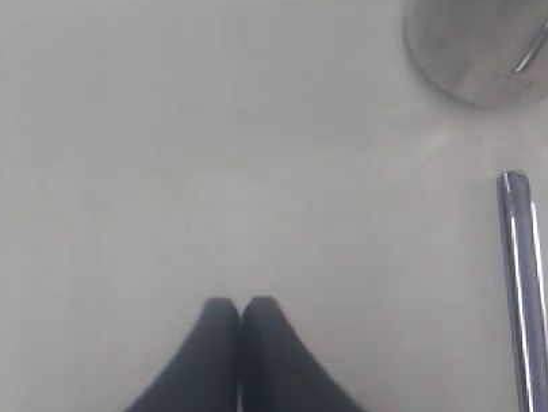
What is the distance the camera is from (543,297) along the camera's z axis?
0.781 ft

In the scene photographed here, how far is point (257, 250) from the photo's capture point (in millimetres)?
244

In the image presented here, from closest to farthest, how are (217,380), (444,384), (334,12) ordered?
(217,380), (444,384), (334,12)

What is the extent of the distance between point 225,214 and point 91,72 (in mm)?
81

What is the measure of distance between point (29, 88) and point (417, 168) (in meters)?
0.156

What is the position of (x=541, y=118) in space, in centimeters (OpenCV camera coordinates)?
(10.2, -3.3, 25.9)

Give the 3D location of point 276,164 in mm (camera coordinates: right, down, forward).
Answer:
(1, -16, 253)

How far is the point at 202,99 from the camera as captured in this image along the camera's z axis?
0.261 meters

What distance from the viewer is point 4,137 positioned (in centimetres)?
25.6

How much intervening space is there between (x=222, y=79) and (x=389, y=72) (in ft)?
0.217

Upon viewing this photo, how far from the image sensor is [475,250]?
0.244m

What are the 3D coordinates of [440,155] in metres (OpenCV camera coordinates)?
(0.063, -0.019, 0.255)

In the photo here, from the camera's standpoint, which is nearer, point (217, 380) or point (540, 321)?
point (217, 380)

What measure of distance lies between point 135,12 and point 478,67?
0.453 ft

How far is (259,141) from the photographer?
0.840ft

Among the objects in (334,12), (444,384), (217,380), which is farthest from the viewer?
(334,12)

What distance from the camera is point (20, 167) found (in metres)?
0.252

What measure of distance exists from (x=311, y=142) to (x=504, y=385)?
4.23 inches

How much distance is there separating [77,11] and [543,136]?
192 millimetres

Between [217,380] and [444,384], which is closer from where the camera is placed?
[217,380]

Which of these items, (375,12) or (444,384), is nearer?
(444,384)

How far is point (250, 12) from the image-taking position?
27.3cm

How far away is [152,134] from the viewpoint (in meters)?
0.257
